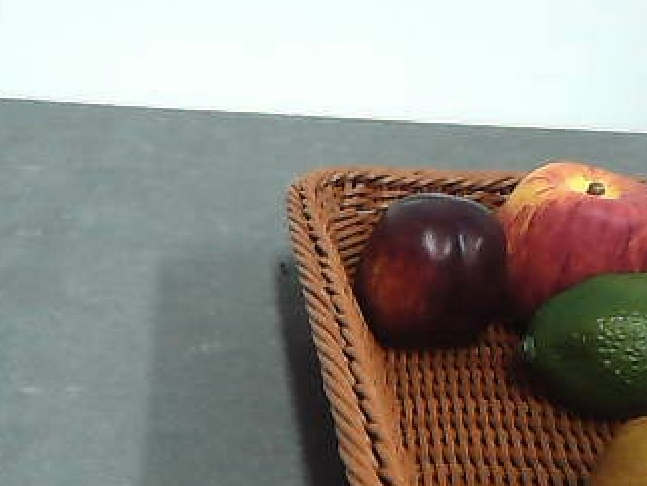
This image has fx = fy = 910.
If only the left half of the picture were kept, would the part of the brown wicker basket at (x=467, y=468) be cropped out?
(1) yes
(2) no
1
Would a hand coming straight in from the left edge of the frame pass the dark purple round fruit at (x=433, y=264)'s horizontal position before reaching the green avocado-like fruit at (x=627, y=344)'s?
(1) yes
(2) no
1
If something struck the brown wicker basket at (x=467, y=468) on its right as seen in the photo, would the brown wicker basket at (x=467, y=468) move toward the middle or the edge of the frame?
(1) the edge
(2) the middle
2
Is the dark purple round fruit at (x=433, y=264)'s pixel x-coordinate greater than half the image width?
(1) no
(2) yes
2
